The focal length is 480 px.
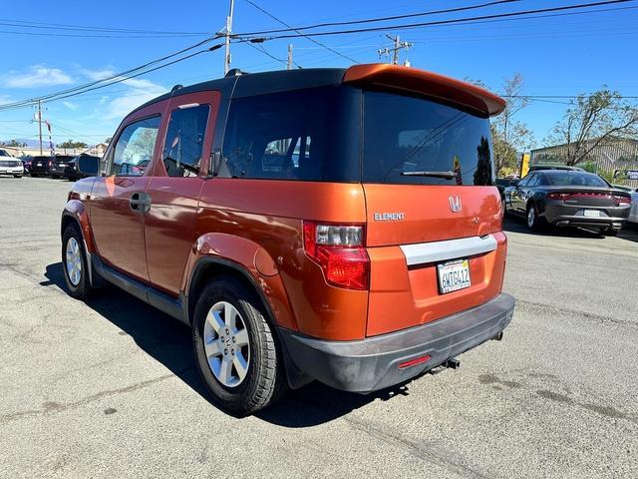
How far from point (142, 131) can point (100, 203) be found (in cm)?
88

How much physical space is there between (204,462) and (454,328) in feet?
5.08

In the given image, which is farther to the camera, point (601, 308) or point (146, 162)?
point (601, 308)

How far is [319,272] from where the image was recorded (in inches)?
91.9

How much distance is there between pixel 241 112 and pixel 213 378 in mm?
1706

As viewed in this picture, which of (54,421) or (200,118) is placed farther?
(200,118)

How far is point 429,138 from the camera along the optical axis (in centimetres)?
285

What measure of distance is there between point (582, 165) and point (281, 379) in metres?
50.0

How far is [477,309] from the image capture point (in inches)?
123

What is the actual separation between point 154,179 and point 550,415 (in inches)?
128

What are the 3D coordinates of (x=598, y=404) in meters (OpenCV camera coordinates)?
(1.85, 1.09, 3.16)

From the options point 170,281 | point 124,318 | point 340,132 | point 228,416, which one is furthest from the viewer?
point 124,318

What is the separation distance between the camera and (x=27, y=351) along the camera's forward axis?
382 cm

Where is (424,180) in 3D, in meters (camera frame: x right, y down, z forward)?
(0.61, -0.34, 2.75)

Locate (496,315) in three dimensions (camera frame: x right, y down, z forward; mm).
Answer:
(1169, 501, 3133)

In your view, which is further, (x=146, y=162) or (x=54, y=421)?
(x=146, y=162)

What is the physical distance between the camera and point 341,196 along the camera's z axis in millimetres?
2324

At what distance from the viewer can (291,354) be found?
2.53 m

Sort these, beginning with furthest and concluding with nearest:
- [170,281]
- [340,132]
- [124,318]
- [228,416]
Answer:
[124,318] > [170,281] > [228,416] > [340,132]

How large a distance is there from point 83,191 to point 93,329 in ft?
5.03

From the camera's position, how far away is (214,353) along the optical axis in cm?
304

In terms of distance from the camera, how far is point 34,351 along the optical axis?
3824 mm

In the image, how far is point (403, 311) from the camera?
255 centimetres
